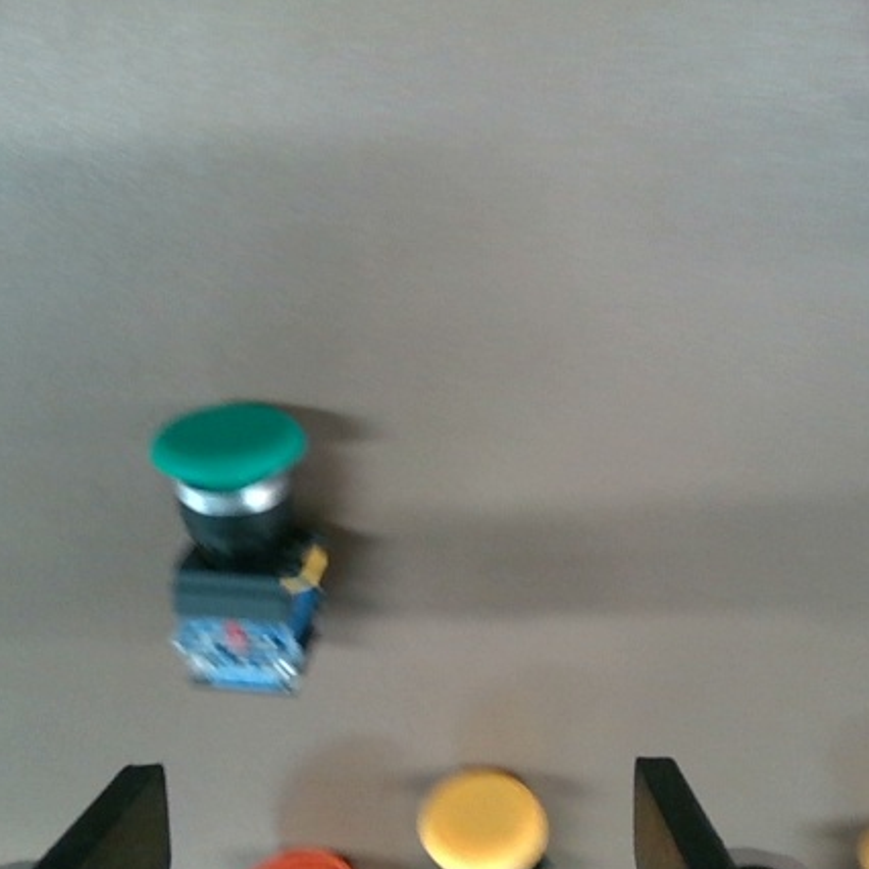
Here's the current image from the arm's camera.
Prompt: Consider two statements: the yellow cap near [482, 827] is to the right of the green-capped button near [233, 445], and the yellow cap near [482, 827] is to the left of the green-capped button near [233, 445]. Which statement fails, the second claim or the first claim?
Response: the second claim

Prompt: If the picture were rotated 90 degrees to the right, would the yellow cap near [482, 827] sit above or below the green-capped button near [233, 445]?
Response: below

